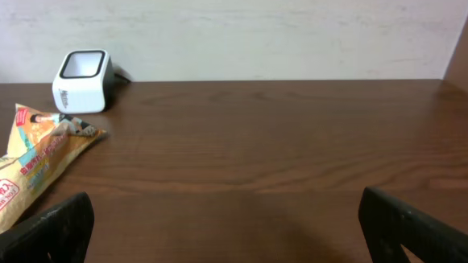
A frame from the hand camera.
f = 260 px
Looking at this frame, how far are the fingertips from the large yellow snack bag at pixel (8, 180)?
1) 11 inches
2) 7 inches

1

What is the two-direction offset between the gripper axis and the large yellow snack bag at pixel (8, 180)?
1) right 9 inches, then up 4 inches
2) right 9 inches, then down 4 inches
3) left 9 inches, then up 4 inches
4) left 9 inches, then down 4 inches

4

